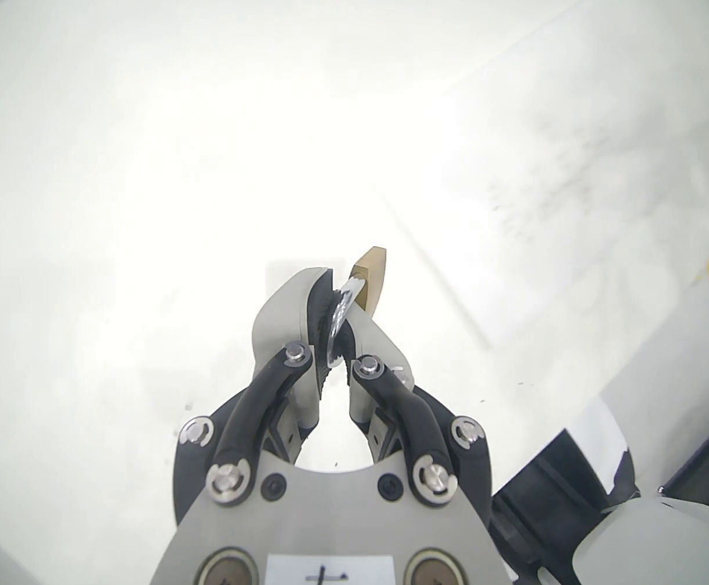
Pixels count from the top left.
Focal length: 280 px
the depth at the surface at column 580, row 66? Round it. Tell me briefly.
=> The surface at column 580, row 66 sits about 24cm away.
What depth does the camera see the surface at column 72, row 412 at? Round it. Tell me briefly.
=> It's about 19cm away.
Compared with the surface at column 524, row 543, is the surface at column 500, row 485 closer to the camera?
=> Yes.
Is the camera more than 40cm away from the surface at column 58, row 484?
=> No.
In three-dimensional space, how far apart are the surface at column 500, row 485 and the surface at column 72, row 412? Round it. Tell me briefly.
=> Roughly 38cm in a straight line.
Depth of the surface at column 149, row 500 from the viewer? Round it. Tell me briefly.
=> That's 20cm.
